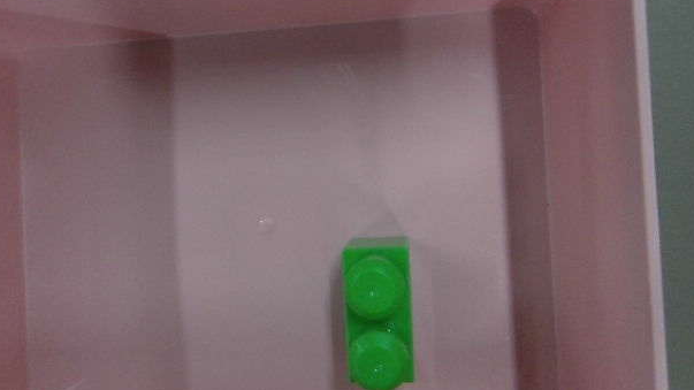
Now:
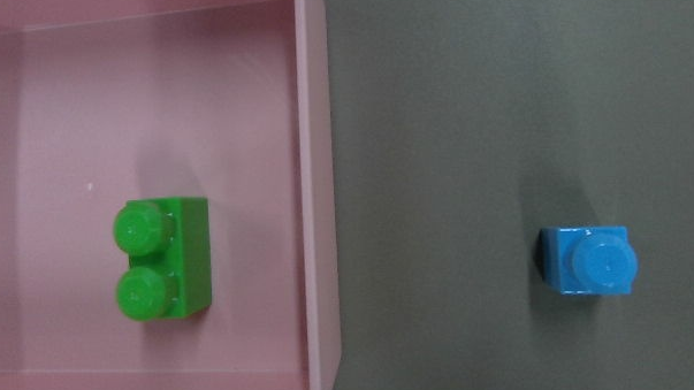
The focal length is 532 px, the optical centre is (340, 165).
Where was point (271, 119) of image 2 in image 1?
[480, 148]
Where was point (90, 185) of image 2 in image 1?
[264, 218]
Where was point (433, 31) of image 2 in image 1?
[675, 53]
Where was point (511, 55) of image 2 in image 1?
out of view
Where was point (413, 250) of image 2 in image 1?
hidden
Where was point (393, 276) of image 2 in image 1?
hidden
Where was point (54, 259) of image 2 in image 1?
[224, 299]
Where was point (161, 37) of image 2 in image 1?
[346, 49]
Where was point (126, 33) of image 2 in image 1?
[302, 43]
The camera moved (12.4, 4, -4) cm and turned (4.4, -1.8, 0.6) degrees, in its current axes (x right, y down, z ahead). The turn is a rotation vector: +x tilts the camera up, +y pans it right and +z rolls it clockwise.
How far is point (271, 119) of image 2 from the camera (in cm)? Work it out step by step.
Same point in image 1: (480, 148)
Lens distortion: small
Without the rotation = (480, 148) rotated by (-4.4, 1.8, -0.6) degrees = (498, 187)
Shift in x = 498 - 271 = 227 px
Pixels from centre = 498 - 340 = 158 px
Depth = (focal length · move right - pixels from centre · move ahead) / shift = (532 · 12.4 - 158 · (-4)) / 227 = (6596.8 - (-632)) / 227 = 7228.8 / 227 = 31.8 cm
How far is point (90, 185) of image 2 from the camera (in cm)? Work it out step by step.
Same point in image 1: (264, 218)
Lens distortion: small
Without the rotation = (264, 218) rotated by (-4.4, 1.8, -0.6) degrees = (281, 260)
Shift in x = 281 - 90 = 191 px
Pixels from centre = 281 - 340 = -59 px
Depth = (focal length · move right - pixels from centre · move ahead) / shift = (532 · 12.4 - (-59) · (-4)) / 191 = (6596.8 - 236) / 191 = 6360.8 / 191 = 33.3 cm
